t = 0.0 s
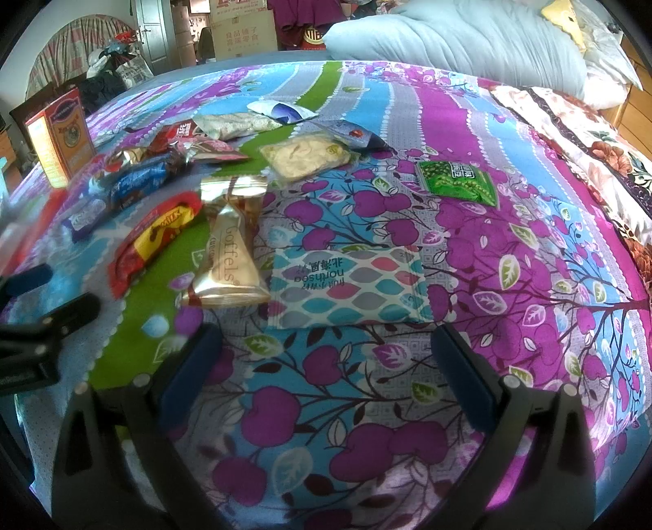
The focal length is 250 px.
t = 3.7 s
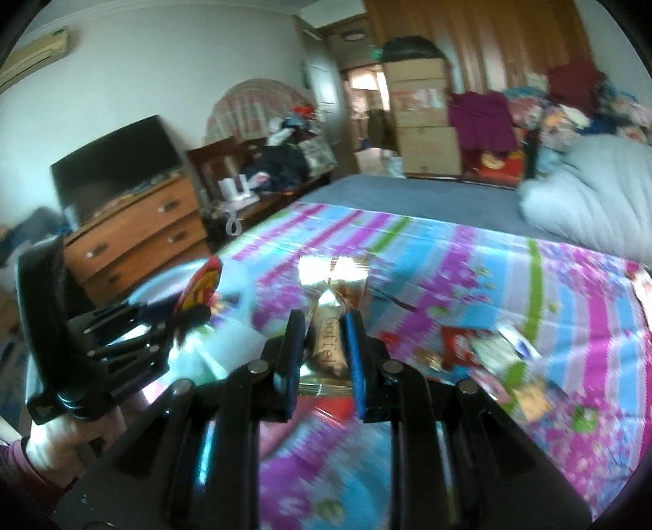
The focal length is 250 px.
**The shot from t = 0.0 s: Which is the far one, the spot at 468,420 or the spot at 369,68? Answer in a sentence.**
Ranking the spot at 468,420 and the spot at 369,68 by depth, the farther comes out as the spot at 369,68.

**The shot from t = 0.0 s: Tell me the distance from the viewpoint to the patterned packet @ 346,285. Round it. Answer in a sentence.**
The camera is separated from the patterned packet @ 346,285 by 5 in.

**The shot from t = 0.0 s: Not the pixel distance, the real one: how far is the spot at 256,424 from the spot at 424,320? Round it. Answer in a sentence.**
The distance of the spot at 256,424 from the spot at 424,320 is about 3 in.

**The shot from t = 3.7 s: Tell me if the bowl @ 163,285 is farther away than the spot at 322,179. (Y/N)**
N

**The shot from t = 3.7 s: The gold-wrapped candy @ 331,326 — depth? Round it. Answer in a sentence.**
The range from the camera to the gold-wrapped candy @ 331,326 is 5 in.

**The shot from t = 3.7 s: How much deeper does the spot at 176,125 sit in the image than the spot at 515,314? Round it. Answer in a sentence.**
The spot at 176,125 is more remote from the camera than the spot at 515,314 by 39 in.

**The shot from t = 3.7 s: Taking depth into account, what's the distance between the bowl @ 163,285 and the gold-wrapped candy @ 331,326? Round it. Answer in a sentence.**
The vector from the bowl @ 163,285 to the gold-wrapped candy @ 331,326 has a length of 23 in.

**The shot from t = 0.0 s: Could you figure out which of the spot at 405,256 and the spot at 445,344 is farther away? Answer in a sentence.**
From the camera's viewpoint, the farther of the spot at 405,256 and the spot at 445,344 is the spot at 405,256.

